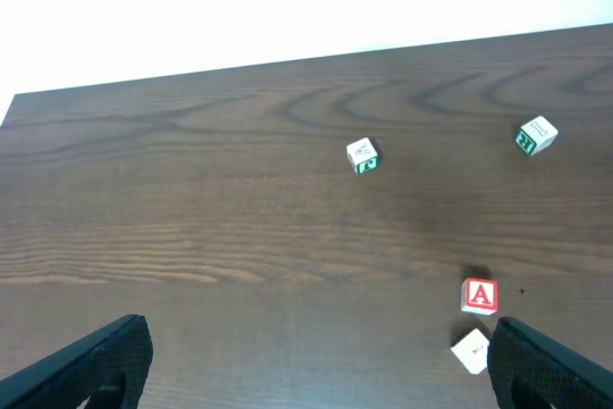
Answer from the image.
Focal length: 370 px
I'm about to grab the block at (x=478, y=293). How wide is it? 1.4 inches
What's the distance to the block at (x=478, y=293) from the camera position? 14.7 inches
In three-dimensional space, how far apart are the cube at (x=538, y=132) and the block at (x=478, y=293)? 8.2 inches
